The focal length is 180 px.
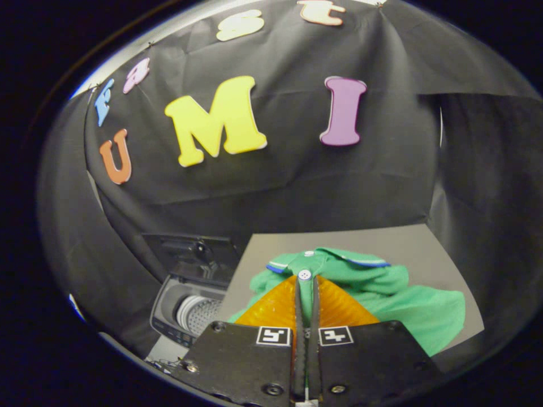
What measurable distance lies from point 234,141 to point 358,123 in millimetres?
421

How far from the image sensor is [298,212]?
70.4 cm

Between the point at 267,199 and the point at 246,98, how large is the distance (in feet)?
1.408

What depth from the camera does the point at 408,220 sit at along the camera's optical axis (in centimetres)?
52.8

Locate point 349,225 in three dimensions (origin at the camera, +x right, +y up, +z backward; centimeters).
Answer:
(31.3, -10.3, -68.9)

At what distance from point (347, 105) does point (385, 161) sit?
24.8cm

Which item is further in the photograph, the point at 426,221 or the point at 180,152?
the point at 180,152

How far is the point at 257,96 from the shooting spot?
492mm

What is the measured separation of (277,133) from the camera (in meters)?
0.557

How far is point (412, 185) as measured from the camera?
0.477 m

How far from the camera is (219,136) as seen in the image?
1.907 feet

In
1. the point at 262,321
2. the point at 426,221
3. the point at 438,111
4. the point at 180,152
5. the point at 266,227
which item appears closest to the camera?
the point at 262,321

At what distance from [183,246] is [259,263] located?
0.254m

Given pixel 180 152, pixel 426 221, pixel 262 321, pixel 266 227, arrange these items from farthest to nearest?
pixel 266 227
pixel 180 152
pixel 426 221
pixel 262 321

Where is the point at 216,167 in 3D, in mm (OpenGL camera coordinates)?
(-211, 151, -649)

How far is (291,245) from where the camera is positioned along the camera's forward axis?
12.27 inches

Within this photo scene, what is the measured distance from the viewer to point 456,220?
35.5 cm

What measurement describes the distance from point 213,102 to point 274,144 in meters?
0.290

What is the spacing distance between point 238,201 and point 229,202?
3.7 cm

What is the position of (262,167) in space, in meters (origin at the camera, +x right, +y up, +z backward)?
(-0.034, 0.145, -0.628)

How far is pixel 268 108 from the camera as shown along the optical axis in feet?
1.680

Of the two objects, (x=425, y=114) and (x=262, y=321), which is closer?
(x=262, y=321)
